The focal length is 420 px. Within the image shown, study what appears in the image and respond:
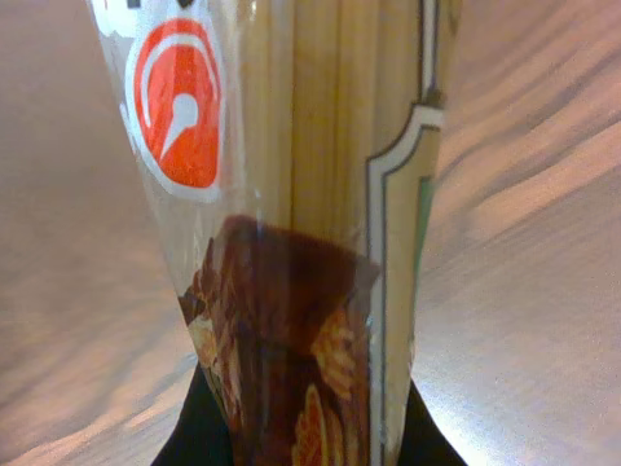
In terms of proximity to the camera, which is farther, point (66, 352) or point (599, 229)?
point (66, 352)

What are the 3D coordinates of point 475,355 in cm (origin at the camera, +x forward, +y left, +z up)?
(22.4, -8.6, -6.4)

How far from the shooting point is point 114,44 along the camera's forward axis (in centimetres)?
22.7

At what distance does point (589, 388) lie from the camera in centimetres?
22.1

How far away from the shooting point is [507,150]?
215mm

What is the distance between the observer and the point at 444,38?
0.214m

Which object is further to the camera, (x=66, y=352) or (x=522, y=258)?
(x=66, y=352)

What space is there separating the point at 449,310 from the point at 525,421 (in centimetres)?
7.1

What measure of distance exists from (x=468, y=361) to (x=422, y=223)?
0.253 feet

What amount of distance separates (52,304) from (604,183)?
0.307m

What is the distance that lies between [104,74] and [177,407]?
0.193 m

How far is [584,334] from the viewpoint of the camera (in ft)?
0.718

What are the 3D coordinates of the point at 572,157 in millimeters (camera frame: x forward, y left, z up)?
(213, -131, 38)

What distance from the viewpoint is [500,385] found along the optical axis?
224mm

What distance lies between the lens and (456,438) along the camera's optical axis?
228mm

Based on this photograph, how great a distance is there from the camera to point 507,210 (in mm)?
217

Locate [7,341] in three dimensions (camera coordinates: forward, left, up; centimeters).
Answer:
(24.4, 18.3, -6.5)

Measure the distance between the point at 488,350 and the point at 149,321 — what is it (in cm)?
18.6

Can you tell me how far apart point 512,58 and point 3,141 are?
0.283m

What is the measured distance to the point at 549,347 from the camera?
0.724 feet

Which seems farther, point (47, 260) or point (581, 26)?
point (47, 260)
